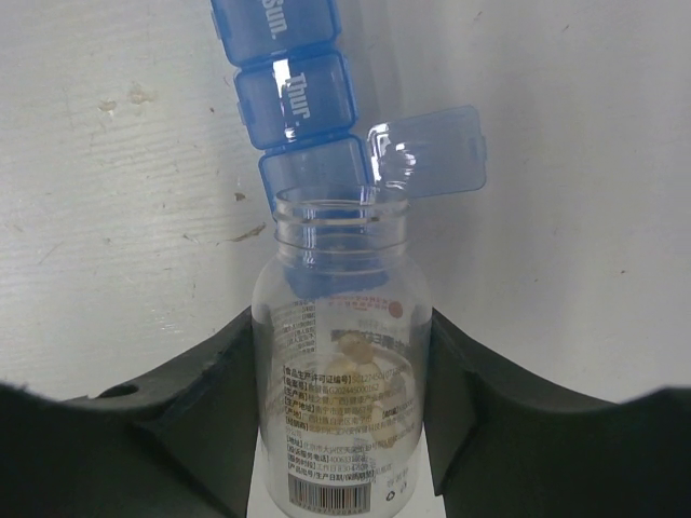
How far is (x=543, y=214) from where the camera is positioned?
0.604ft

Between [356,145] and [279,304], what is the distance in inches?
2.76

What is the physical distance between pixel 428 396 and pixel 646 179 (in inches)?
5.65

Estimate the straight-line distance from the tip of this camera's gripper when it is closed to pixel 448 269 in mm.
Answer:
64

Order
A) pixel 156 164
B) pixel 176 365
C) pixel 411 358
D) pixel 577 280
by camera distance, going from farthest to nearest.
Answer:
pixel 577 280 → pixel 156 164 → pixel 411 358 → pixel 176 365

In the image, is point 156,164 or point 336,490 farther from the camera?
point 156,164

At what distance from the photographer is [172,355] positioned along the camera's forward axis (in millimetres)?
197

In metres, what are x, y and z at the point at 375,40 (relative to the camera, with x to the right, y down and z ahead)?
(0.011, -0.085, 0.159)

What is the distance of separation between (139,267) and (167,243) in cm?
1.7

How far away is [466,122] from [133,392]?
12.0cm

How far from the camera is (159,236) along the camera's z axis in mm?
179

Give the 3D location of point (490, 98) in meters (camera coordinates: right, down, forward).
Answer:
(0.058, -0.066, 0.168)

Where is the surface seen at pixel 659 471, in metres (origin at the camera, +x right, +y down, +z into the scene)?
(0.029, 0.019, 0.038)

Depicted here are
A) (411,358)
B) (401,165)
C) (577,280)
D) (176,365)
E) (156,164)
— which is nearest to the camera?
(176,365)

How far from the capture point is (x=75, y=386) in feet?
0.655

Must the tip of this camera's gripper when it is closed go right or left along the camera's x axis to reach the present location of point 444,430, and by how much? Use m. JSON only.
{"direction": "right", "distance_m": 0.026}

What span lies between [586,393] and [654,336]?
43mm

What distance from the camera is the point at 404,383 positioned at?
11.0 centimetres

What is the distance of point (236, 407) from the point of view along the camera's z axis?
0.327ft

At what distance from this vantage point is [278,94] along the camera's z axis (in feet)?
0.465

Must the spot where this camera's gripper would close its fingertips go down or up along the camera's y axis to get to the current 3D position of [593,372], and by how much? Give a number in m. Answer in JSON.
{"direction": "down", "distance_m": 0.039}

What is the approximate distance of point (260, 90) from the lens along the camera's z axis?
14.1 centimetres

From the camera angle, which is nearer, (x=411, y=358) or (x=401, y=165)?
(x=411, y=358)

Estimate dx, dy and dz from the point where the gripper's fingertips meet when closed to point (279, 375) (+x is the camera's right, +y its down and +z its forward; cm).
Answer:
(-1.6, 1.2, -4.1)

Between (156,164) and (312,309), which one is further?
(156,164)

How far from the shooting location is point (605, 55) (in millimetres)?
165

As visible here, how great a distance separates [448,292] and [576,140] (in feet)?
0.275
